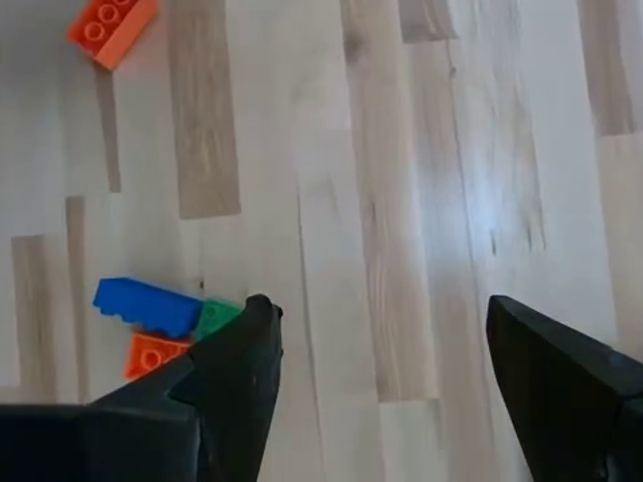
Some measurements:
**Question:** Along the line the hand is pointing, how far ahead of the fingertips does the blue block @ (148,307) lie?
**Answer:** 16.2 centimetres

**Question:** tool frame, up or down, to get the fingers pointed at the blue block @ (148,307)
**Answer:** down

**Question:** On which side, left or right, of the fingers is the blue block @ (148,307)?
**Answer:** left

